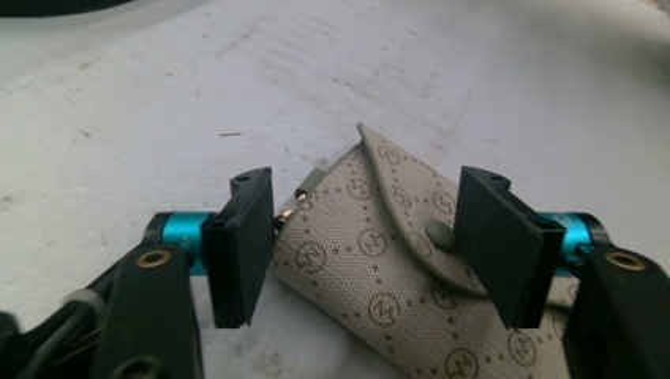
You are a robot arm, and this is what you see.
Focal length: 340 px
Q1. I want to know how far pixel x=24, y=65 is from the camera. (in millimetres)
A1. Roughly 142 millimetres

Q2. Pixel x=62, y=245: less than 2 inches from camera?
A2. No

